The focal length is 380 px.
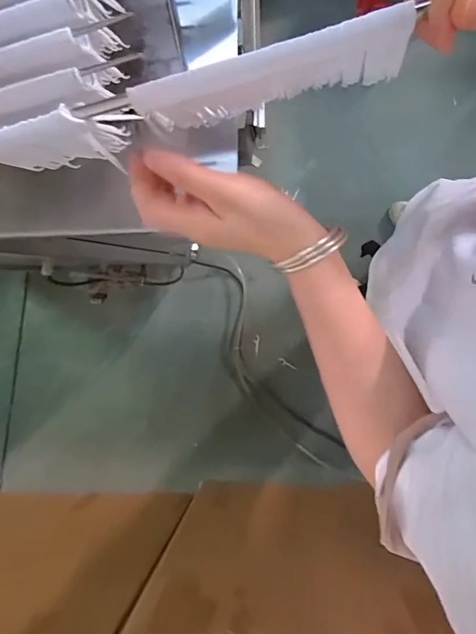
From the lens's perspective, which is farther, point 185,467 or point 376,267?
point 185,467

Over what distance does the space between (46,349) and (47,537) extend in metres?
0.626

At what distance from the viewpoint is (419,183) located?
3.884 feet

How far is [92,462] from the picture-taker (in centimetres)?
141.8

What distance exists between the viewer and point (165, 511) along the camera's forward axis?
1.294m

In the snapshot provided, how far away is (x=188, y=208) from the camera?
0.836 feet

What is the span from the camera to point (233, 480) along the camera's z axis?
144.6 centimetres

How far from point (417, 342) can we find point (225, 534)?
99.0 cm

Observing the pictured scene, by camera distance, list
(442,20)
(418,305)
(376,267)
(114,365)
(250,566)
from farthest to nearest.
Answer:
(114,365), (250,566), (376,267), (418,305), (442,20)

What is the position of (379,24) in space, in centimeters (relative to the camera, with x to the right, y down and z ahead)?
(7.8, -16.3, 16.6)

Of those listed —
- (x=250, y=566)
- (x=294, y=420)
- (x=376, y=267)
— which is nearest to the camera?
(x=376, y=267)

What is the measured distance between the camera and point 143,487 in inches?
55.08

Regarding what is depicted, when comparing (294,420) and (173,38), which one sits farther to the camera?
(294,420)

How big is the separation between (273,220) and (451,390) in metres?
0.151

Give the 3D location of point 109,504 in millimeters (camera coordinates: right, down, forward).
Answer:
(-319, 452, 1313)

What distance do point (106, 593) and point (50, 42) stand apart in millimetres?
1065

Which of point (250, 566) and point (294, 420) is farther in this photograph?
point (294, 420)

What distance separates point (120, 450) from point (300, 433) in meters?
0.563

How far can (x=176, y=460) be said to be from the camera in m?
1.439

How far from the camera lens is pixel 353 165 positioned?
120.6 centimetres

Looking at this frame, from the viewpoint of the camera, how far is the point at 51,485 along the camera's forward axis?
4.540 feet

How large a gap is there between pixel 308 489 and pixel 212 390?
1.461 ft

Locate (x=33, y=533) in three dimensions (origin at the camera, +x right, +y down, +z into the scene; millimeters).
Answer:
(-442, 443, 1163)
